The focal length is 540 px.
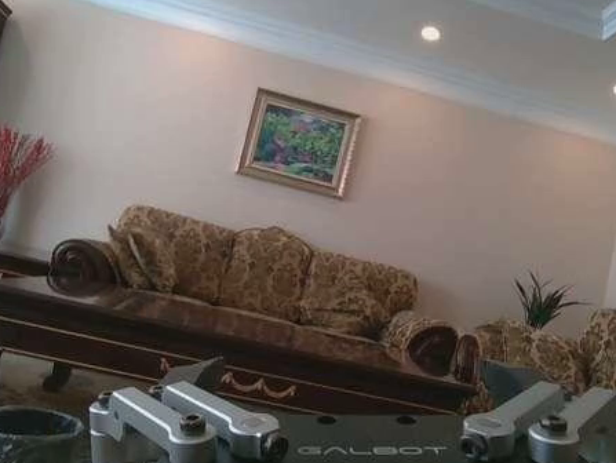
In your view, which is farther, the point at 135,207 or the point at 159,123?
the point at 159,123

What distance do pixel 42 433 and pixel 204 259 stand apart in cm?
213.0

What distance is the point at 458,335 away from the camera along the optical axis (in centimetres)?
301.0

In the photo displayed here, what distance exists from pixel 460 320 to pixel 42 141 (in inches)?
125.57

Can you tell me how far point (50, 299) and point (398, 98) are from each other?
2.98 m

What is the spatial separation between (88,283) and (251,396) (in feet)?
3.42

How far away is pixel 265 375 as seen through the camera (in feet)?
5.86

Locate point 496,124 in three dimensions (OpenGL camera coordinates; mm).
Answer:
(1433, 811, -4060)

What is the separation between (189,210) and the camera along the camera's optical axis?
3825 millimetres

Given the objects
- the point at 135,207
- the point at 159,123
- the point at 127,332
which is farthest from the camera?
the point at 159,123

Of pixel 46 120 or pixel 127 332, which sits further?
pixel 46 120

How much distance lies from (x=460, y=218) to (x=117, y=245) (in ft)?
7.85

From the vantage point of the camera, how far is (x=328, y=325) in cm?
334.7

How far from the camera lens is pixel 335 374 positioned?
179.9 cm

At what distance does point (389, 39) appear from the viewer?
3.79 m

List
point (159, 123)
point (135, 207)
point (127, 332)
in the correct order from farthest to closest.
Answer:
1. point (159, 123)
2. point (135, 207)
3. point (127, 332)

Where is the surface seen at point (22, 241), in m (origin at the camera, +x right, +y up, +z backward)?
(-1.932, -0.072, -3.706)

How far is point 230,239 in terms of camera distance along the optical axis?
3595 millimetres

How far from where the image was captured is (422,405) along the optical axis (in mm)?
1823

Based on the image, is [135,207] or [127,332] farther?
[135,207]

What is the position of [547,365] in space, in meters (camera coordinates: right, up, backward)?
(1.093, -0.613, -2.398)

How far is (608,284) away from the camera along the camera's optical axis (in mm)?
4010

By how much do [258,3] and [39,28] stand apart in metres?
1.53
